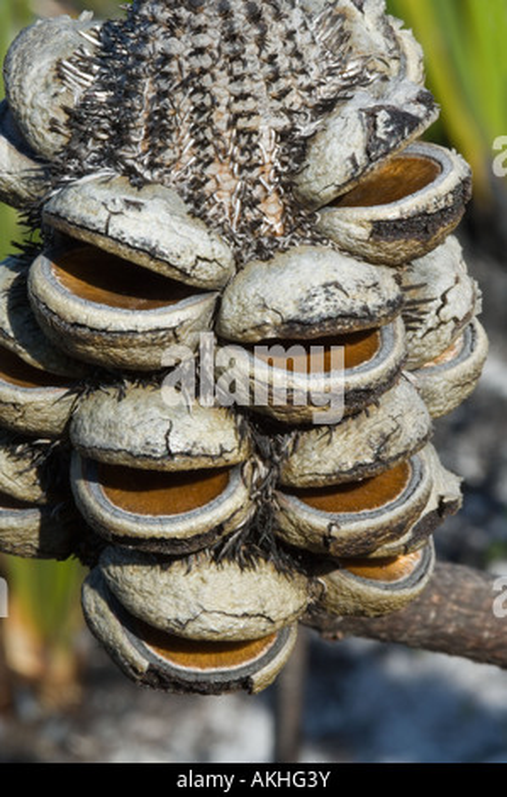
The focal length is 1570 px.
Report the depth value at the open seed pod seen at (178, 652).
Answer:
25.1 cm
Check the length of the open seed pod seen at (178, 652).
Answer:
3.1 cm
